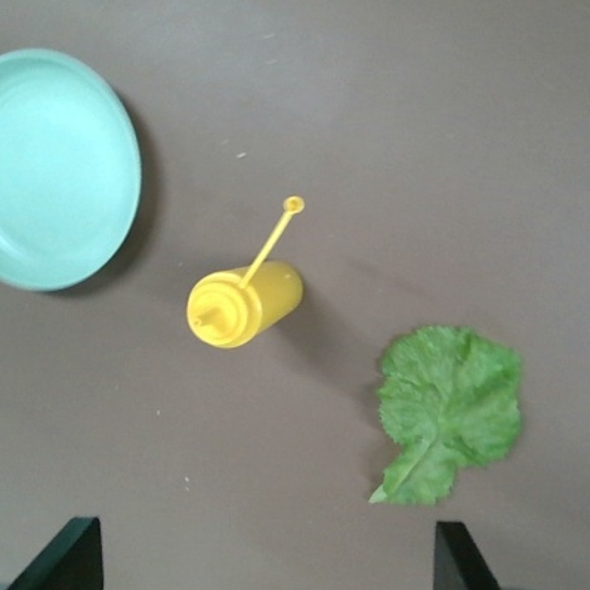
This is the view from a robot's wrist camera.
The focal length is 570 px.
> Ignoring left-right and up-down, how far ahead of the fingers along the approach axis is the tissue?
Not found.
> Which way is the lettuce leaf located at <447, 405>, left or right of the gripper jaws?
Right.
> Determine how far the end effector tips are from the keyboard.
Not in frame.
